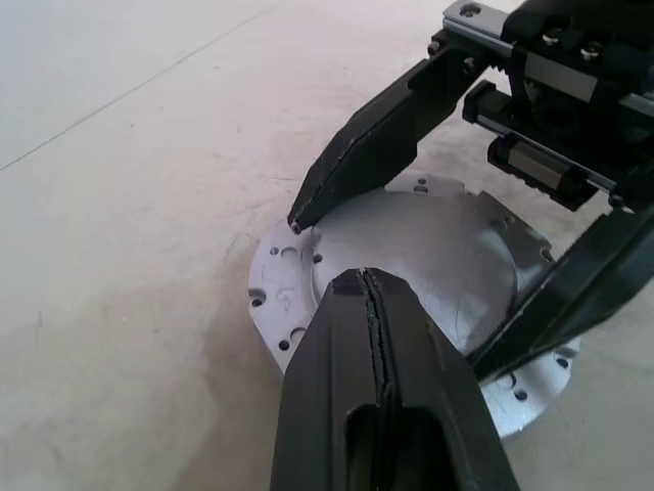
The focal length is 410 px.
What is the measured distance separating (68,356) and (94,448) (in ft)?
0.122

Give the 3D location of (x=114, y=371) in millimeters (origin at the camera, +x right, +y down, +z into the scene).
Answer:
(-72, 42, 135)

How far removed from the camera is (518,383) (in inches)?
3.96

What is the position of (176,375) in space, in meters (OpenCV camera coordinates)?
(-0.050, 0.043, 0.133)

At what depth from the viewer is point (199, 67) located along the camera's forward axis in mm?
291

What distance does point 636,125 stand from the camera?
0.098m

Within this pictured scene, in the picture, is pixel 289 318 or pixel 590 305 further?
pixel 289 318

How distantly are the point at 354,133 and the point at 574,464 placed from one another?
0.368 ft

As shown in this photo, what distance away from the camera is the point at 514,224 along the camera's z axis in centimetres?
12.9

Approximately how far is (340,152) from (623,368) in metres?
0.113

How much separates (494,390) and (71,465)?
12.1cm

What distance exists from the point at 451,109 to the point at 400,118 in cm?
2.6

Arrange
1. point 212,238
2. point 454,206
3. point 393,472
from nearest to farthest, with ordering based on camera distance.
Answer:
point 393,472, point 454,206, point 212,238

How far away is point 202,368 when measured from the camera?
5.30 inches

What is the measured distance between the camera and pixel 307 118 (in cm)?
23.7

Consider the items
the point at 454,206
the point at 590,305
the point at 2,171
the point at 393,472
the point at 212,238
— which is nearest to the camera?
the point at 393,472

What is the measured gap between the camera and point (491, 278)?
0.118 metres

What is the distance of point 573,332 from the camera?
0.277 feet

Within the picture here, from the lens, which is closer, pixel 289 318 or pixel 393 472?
pixel 393 472

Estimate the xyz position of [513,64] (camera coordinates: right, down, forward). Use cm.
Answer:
(5.1, -5.1, 11.0)

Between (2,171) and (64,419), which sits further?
(2,171)

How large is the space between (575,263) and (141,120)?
0.243 metres

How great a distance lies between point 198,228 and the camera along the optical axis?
0.592 ft
